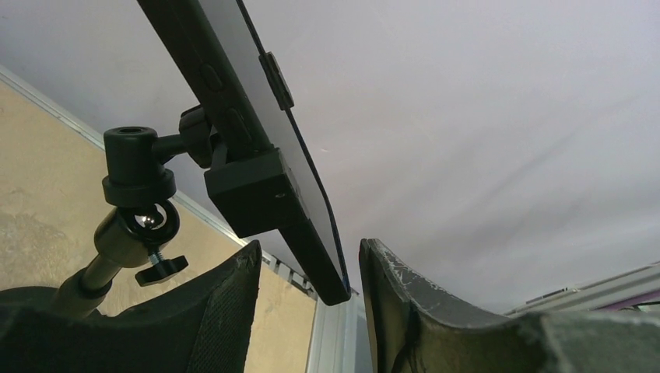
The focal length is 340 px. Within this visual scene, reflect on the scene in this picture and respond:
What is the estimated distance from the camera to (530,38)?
0.321 m

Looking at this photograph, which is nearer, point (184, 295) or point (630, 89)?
point (184, 295)

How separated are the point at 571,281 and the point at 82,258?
661 millimetres

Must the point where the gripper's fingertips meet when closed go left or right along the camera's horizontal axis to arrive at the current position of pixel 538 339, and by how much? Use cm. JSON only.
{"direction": "right", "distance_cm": 2.8}

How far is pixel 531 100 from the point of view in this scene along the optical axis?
35.9cm

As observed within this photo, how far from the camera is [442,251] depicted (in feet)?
1.697

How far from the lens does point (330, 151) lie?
1.392ft

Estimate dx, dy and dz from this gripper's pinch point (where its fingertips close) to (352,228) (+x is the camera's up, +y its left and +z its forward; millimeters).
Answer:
(-33, -34, 355)

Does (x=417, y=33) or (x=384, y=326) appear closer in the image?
(x=384, y=326)

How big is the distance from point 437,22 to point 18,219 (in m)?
0.424

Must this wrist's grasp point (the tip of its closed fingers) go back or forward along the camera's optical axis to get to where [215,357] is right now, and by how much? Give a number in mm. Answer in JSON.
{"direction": "back", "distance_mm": 59}

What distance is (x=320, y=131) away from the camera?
407mm

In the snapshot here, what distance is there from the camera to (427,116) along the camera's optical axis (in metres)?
0.382

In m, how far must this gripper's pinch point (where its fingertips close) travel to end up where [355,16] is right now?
0.264

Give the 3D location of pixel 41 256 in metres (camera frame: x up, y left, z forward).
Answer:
(-0.059, 0.260, 0.293)

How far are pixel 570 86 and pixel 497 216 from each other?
7.40 inches

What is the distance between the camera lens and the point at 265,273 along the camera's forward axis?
1.568 ft

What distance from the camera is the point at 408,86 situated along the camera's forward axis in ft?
1.192

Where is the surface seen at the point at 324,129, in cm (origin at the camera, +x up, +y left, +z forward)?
(7.3, 1.3, 40.5)

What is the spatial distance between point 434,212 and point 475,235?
0.077 meters

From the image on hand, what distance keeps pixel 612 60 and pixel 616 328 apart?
1.336 feet

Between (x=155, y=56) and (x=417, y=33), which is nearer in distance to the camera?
(x=417, y=33)

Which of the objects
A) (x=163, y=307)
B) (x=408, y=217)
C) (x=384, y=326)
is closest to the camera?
(x=163, y=307)

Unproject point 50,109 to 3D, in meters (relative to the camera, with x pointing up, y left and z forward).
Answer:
(0.090, 0.320, 0.371)

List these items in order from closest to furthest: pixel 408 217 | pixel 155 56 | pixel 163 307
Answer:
pixel 163 307 → pixel 155 56 → pixel 408 217

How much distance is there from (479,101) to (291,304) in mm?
363

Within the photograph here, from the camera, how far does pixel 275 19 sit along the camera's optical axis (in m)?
0.334
